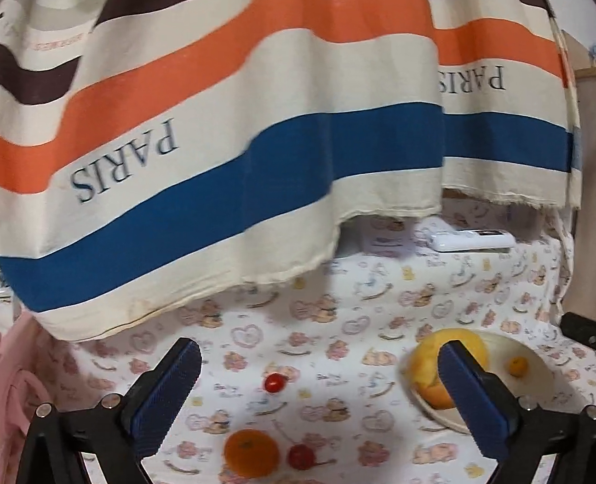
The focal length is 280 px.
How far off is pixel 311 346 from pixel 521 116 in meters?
0.398

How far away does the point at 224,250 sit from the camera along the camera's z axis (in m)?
0.249

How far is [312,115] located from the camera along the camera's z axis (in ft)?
0.644

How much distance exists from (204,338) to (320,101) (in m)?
0.280

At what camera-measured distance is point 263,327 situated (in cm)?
31.3

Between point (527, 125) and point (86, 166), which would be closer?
point (86, 166)

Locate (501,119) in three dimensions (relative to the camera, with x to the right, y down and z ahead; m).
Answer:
(0.247, -0.158, 0.260)

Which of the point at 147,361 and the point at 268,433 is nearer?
the point at 268,433

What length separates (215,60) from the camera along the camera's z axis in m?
0.215

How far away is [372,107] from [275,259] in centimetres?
17.0

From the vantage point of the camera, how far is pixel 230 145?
22.8 centimetres

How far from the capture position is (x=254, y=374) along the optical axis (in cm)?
32.8

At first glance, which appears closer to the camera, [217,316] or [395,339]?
[217,316]

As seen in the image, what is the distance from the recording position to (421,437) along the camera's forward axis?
0.213 metres

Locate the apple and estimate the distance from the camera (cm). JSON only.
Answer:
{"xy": [424, 361], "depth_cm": 24.5}

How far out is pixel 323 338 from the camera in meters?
0.329

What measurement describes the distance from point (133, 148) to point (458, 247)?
395 mm

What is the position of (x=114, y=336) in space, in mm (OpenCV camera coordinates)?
(-232, 113, 284)
